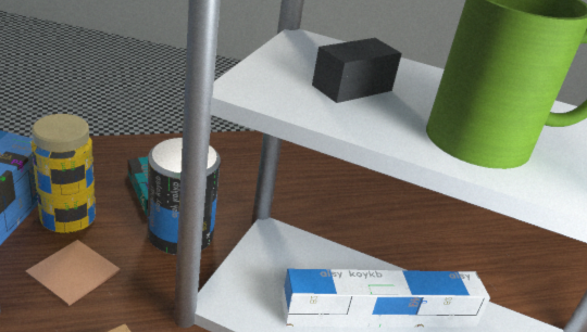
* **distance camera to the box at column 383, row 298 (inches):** 22.4
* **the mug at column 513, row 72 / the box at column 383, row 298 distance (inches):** 10.6
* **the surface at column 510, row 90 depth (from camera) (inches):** 15.2
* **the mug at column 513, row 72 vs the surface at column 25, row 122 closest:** mug at column 513, row 72
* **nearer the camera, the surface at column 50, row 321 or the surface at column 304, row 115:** surface at column 304, row 115
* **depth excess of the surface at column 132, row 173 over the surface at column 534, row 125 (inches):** 13.1
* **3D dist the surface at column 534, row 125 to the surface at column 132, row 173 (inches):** 19.2
